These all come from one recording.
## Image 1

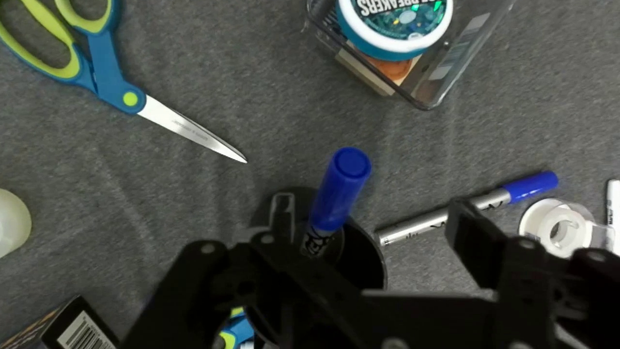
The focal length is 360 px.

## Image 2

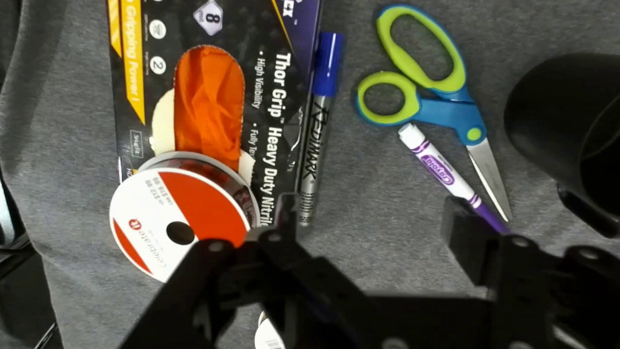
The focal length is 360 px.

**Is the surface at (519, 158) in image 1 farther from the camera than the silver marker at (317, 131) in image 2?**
yes

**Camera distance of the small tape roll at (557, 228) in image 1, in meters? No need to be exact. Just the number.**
0.31

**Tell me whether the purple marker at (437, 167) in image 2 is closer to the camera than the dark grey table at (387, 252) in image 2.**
yes

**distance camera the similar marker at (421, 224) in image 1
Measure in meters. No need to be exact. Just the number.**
0.30

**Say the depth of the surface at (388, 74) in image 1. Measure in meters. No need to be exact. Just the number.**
0.25

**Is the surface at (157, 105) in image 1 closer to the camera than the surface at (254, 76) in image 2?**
no

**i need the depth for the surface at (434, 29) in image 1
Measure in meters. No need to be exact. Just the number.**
0.23

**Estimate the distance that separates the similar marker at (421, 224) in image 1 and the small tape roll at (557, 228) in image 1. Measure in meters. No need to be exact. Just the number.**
0.12

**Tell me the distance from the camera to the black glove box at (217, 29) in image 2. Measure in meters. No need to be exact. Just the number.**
0.22

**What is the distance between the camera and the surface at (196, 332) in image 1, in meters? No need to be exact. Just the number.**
0.08

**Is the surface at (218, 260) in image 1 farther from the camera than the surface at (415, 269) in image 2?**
no

